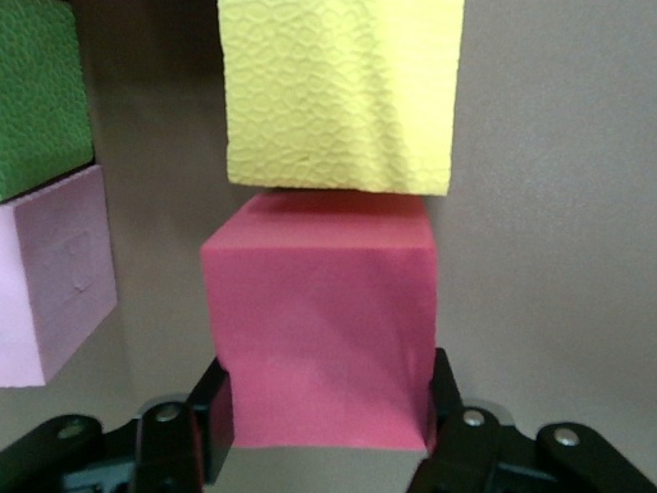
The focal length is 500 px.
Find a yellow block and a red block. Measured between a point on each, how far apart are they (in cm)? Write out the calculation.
Yellow block: at (336, 65), depth ≈ 12.3 cm
Red block: at (323, 323), depth ≈ 12.9 cm
Gap across the image ≈ 6.5 cm
Depth gap = 12.9 - 12.3 = 0.6 cm
Distance = √(gap across the image² + depth gap²) = √(6.5² + 0.6²) = 6.5 cm
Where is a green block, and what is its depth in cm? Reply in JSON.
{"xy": [14, 90], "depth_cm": 15.1}
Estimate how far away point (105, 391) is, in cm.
23.3
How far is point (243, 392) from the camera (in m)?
0.136
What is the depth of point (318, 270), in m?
0.125
